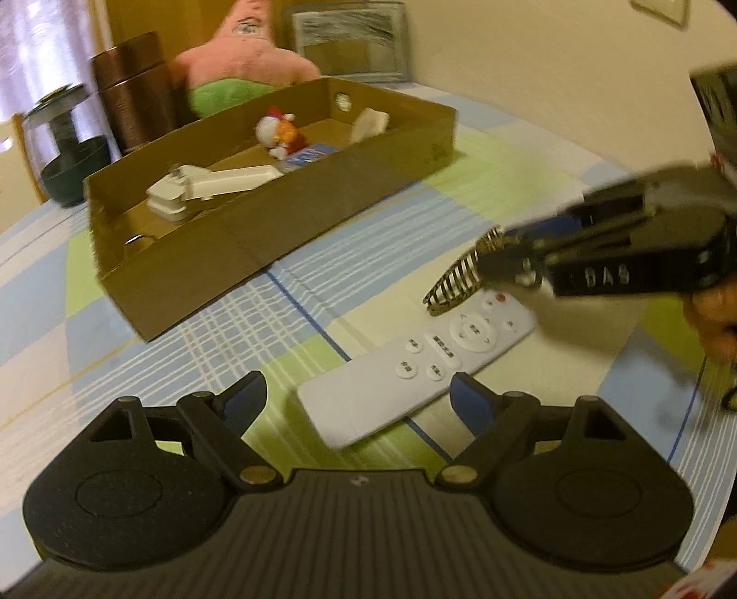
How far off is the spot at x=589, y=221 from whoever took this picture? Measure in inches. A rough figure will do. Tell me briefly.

The spot at x=589, y=221 appears at a camera distance of 7 in.

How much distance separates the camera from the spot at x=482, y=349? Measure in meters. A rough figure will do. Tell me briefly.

Measured from the camera, the spot at x=482, y=349 is 0.18 m away.

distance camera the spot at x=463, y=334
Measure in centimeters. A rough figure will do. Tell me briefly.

The range from the camera to the spot at x=463, y=334 is 18 cm.

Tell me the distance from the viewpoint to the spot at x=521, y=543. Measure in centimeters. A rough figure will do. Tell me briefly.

From the lens, the spot at x=521, y=543 is about 4 cm away.

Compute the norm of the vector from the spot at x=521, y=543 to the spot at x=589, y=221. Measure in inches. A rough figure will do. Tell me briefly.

Measured in 3D, the distance from the spot at x=521, y=543 to the spot at x=589, y=221 is 8 in.

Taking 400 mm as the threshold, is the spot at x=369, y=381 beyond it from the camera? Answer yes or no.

no

